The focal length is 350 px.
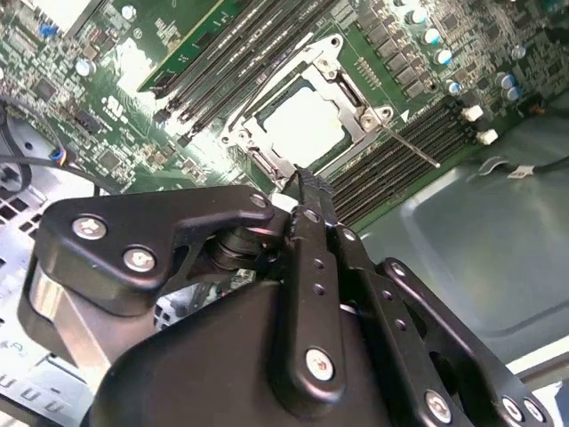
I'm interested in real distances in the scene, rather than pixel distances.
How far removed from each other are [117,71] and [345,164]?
0.529 feet

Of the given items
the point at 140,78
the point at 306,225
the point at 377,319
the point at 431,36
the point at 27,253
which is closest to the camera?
the point at 377,319

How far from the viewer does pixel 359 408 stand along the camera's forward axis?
0.214 feet

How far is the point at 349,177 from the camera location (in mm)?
251

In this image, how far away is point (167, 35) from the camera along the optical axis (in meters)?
0.213

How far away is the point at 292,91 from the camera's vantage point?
0.222 m

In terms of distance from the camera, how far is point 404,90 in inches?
8.82

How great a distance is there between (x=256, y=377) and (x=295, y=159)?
190mm

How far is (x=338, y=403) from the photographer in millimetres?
64

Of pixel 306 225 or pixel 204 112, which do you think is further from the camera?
pixel 204 112

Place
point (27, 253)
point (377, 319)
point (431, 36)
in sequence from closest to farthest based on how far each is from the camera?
point (377, 319) → point (431, 36) → point (27, 253)

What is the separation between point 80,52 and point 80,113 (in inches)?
1.53

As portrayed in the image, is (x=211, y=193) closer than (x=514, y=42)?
Yes

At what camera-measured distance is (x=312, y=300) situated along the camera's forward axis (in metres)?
0.077

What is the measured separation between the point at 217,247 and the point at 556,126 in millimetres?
217

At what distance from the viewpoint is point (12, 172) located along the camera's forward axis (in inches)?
10.84

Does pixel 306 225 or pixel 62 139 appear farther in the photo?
pixel 62 139

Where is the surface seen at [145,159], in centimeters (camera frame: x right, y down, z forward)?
(-9.8, -3.7, 25.1)

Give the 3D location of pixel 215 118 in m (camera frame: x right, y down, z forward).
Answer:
(-0.045, -0.062, 0.236)

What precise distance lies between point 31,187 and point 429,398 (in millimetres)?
317

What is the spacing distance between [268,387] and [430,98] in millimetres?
219

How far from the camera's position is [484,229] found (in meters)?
0.198

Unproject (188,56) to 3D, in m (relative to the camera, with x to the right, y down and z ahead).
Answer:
(-0.054, -0.090, 0.204)
